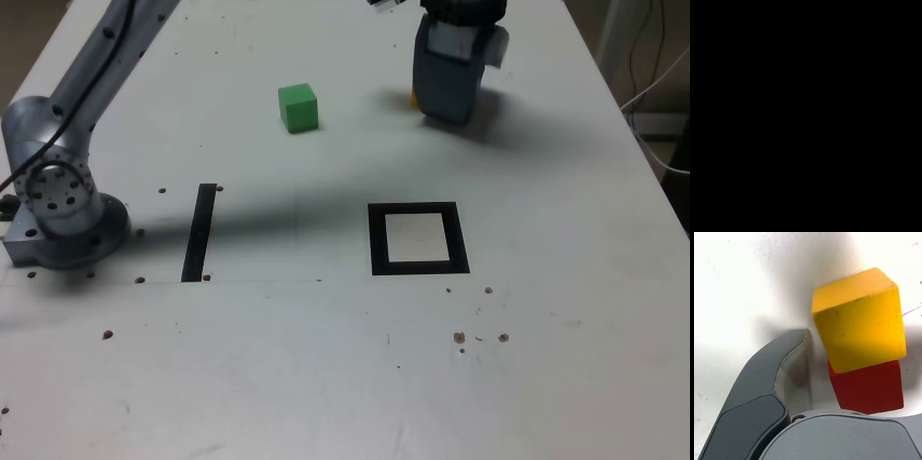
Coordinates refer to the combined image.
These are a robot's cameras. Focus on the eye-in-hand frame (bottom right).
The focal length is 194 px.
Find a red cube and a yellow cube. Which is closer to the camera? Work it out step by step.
Red cube: at (867, 385), depth ≈ 11.4 cm
Yellow cube: at (858, 321), depth ≈ 9.3 cm
Comparison: 9.3 < 11.4
Closer: yellow cube
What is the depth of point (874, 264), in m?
0.114
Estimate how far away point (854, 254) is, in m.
0.112
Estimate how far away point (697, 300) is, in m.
0.134
